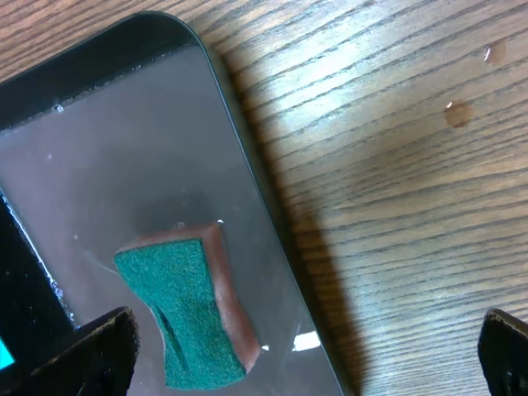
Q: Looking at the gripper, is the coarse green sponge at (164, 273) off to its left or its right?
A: left
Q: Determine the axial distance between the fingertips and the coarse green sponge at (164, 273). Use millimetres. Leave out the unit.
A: 86
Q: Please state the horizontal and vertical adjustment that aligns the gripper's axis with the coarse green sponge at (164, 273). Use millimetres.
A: left: 78 / down: 47
